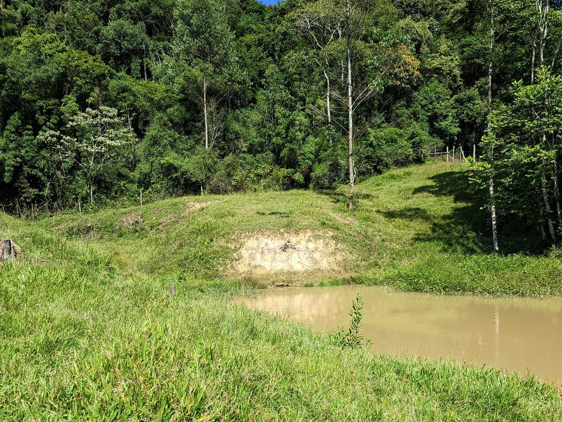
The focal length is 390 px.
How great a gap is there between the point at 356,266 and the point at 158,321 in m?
13.4

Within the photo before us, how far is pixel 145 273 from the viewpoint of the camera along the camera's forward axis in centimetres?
1565

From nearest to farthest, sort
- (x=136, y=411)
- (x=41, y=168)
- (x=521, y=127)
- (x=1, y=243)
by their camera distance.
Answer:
(x=136, y=411) < (x=1, y=243) < (x=521, y=127) < (x=41, y=168)

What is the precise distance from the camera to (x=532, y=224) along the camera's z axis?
1841 cm

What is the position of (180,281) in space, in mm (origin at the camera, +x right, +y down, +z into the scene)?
(-3728, 2687, 14348)

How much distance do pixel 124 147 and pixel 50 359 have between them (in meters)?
32.5

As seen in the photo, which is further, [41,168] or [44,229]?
[41,168]

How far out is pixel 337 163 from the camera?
3304cm

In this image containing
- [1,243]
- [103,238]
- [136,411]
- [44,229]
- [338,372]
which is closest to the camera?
[136,411]

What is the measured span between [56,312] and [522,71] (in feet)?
79.4

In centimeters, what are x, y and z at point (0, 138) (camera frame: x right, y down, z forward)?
(-2273, -570, 3282)

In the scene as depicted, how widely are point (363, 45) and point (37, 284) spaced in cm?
2756

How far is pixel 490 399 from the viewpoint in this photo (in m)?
4.72

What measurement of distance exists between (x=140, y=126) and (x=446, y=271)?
112ft

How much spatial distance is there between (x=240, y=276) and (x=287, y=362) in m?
11.3

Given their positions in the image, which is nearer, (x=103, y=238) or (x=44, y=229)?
(x=44, y=229)

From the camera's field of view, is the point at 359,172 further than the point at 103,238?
Yes

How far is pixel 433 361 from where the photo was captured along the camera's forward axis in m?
6.46

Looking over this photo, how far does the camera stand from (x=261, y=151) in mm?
36872

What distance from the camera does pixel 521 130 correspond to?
17328mm

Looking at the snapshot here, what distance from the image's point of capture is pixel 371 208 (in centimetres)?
2365

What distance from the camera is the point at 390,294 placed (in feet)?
44.1

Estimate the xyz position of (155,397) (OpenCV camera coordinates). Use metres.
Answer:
(-0.96, 1.45, 2.89)
